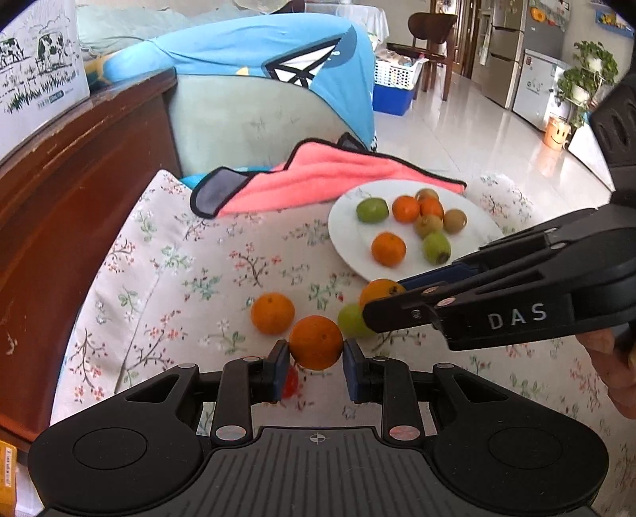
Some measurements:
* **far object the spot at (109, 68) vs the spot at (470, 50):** the spot at (470, 50)
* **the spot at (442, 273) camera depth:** 16.5 cm
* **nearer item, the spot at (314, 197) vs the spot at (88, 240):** the spot at (88, 240)
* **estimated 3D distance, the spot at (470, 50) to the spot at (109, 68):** 458.1 cm
